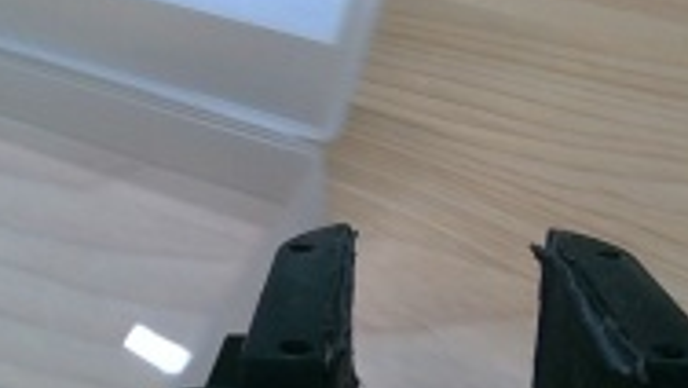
### Now find how far pixel (488,272) is from pixel (462,155).
Options: 2.0 centimeters | 3.3 centimeters | 0.8 centimeters | 1.2 centimeters
3.3 centimeters

### Along the viewing direction, how far away is pixel (49,342)?
Options: 15.5 centimeters | 32.8 centimeters | 147.1 centimeters | 69.5 centimeters
15.5 centimeters

### Tell me how far it is between pixel (49,342) and pixel (455,232).
Options: 2.3 centimeters | 16.1 centimeters | 8.4 centimeters | 4.4 centimeters
8.4 centimeters

